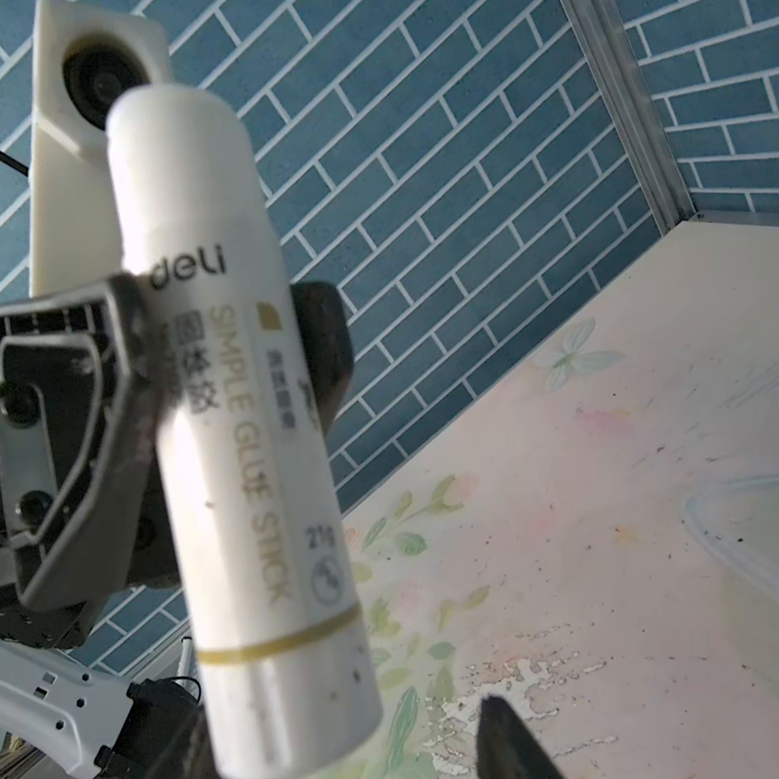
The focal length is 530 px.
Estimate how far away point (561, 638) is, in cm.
40.6
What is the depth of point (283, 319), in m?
0.083
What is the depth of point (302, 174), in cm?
61.5
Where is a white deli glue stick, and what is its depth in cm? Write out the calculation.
Location: (284, 653)
Edge pixels: (168, 84), (306, 775)
Apparent span = sqrt((306 - 168)^2 + (775 - 84)^2) = 705 px
True span: about 9.7 cm
Distance = focal length * true span / apparent span = 530 * 9.7 / 705 = 7.3 cm
